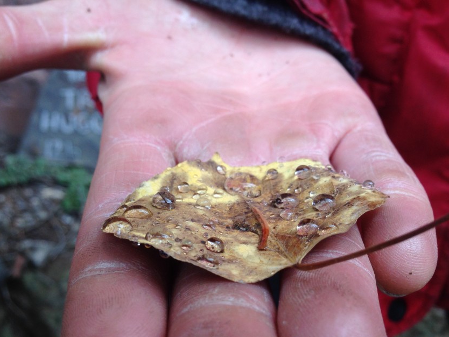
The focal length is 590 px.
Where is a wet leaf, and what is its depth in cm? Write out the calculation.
Location: (241, 213)
Edge pixels: (105, 222), (385, 200)
Span in the image = √((385 - 105)² + (222 - 200)²) = 281 px
Real span ≈ 5.5 cm
Distance = focal length · real span / span in the image = 590 · 5.5 / 281 = 11.5 cm
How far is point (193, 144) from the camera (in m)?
0.142
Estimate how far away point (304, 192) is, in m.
0.121
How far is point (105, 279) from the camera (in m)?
0.105
